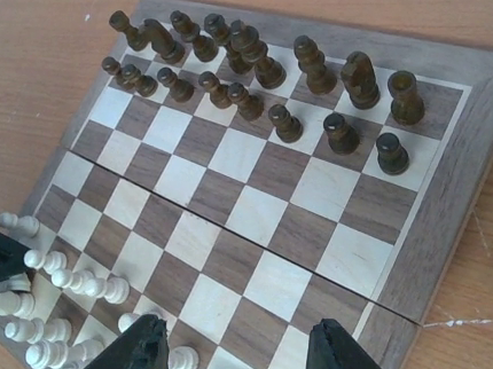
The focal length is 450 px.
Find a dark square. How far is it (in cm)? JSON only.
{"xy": [377, 209], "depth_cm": 23.0}
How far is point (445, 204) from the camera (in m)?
0.22
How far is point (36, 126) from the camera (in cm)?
41.8
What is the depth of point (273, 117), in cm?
24.5
